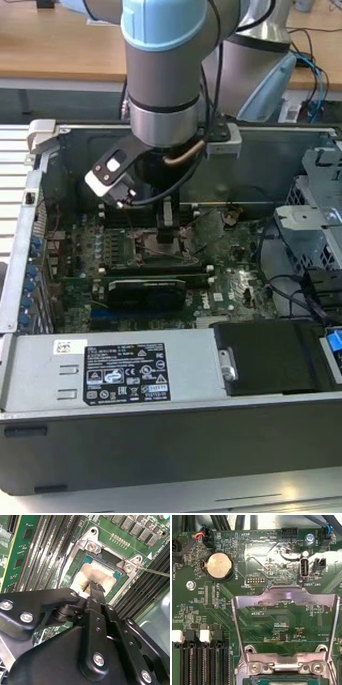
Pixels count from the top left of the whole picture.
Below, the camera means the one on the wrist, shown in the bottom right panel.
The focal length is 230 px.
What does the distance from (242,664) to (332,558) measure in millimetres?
108

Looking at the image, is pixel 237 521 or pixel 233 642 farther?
pixel 237 521

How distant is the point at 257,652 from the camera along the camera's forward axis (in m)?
0.17

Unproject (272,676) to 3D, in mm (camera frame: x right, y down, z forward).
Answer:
(12, 56, 166)

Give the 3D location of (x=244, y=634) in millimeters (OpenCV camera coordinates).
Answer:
(-10, 27, 178)

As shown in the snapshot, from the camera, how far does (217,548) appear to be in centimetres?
19.1

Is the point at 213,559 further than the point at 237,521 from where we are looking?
No

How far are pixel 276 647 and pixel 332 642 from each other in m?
0.04

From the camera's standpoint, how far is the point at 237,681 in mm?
171

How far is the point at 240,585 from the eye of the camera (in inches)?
7.25

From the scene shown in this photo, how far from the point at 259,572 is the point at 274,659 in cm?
6.8

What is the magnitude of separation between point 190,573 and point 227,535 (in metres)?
0.04

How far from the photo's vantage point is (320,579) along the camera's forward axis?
17.8 centimetres

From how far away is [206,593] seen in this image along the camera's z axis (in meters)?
0.19

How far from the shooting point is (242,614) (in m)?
0.18

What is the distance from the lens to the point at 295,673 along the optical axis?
166 millimetres
